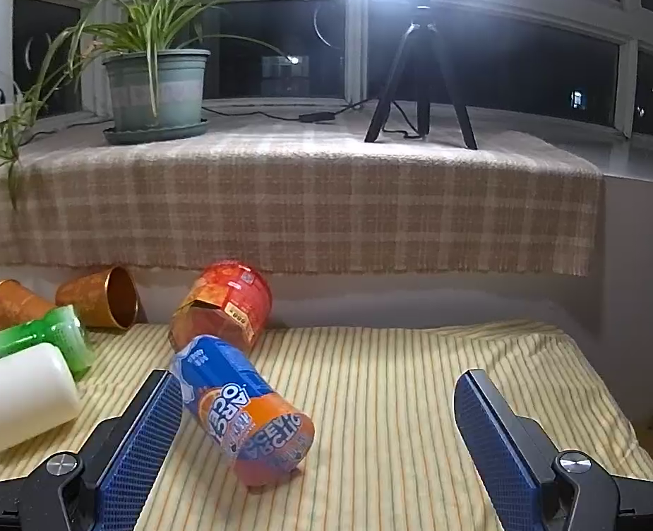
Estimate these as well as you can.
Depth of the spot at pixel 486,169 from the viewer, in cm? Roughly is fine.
42 cm.
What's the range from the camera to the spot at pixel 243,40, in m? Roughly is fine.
1.05 m.
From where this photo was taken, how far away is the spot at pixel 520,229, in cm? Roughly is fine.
44 cm.
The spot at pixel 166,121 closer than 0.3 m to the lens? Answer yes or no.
No.
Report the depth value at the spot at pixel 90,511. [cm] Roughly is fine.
6 cm.
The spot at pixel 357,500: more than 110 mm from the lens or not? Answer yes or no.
Yes.
